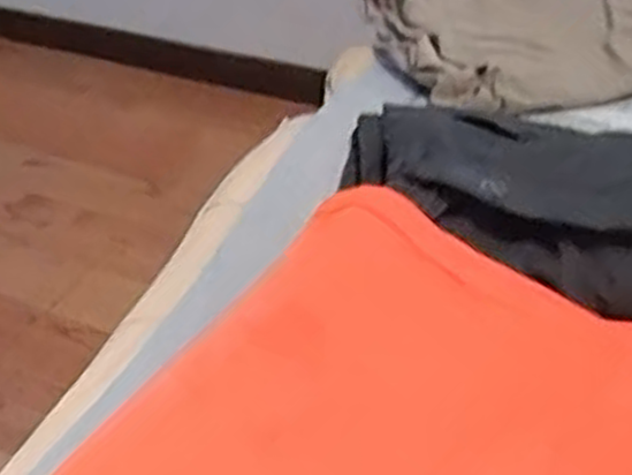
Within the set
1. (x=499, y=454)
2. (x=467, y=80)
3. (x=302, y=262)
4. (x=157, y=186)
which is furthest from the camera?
(x=157, y=186)

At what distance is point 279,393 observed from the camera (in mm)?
563

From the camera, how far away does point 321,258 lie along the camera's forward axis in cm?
58.3

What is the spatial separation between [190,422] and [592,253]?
273mm

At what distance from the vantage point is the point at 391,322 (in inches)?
22.18

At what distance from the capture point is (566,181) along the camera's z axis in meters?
0.609

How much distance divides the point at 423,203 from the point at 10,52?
1.855m

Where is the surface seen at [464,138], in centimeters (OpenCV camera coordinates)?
(10.3, -6.9, 65.2)

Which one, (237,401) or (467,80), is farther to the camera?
(467,80)

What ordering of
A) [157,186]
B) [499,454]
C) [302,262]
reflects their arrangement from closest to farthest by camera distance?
[499,454] → [302,262] → [157,186]

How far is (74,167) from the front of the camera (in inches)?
66.21

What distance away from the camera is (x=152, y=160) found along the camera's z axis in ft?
5.803

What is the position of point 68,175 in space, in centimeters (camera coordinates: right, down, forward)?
(-47.1, -11.6, 165.4)

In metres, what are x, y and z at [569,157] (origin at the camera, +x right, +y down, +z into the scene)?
(0.172, -0.054, 0.641)

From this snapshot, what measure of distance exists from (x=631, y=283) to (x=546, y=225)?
61 millimetres

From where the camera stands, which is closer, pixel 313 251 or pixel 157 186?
pixel 313 251

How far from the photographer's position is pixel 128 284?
1.437m

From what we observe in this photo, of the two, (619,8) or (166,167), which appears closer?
(619,8)

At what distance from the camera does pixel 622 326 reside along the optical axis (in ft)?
1.805

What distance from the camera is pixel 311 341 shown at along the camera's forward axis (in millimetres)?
569

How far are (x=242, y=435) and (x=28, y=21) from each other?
1.958 meters

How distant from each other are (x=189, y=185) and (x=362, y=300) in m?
1.167

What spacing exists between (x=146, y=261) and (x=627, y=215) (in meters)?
1.012
